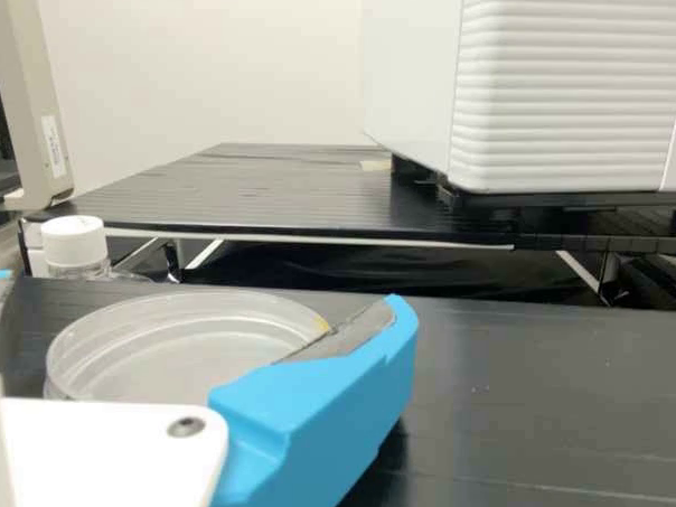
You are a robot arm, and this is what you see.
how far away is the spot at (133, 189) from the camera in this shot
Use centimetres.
52.9 cm
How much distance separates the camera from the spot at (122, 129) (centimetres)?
101.7 cm
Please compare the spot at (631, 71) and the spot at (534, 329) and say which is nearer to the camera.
the spot at (534, 329)
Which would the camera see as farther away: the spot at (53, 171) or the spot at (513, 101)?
the spot at (53, 171)
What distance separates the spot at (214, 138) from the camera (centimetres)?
100.6 cm
